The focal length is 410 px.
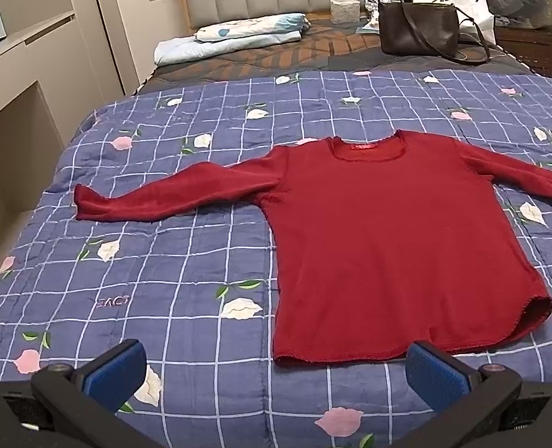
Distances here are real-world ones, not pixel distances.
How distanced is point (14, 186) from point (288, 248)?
172.3 centimetres

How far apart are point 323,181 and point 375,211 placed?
132 mm

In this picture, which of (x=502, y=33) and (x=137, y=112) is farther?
(x=502, y=33)

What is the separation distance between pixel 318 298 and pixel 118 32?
2279 mm

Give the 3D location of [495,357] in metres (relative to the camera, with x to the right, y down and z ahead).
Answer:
(0.268, 0.160, 0.426)

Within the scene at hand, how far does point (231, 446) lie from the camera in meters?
0.43

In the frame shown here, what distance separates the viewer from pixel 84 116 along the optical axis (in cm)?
176.7

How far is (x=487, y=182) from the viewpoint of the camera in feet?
2.21

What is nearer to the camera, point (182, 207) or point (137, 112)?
point (182, 207)

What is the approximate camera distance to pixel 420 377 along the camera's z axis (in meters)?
0.12

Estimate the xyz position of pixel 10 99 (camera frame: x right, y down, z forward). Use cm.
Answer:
(-98.4, -47.7, 123.5)

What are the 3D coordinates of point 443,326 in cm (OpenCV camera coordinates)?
(20.5, 12.3, 45.8)

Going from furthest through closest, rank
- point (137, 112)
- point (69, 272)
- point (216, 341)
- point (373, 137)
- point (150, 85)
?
1. point (150, 85)
2. point (137, 112)
3. point (373, 137)
4. point (69, 272)
5. point (216, 341)

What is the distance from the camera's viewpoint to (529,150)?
752mm

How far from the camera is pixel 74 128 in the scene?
5.505ft

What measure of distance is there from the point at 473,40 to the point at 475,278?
1276 mm

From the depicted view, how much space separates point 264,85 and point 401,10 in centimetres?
63.4

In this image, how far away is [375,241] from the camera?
577 millimetres

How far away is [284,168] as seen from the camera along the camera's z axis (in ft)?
2.56

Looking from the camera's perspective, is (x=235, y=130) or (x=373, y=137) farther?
(x=235, y=130)

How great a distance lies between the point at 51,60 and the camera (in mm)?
1486

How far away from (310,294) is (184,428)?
236mm

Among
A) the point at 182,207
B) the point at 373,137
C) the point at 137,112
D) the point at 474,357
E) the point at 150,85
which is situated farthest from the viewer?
the point at 150,85
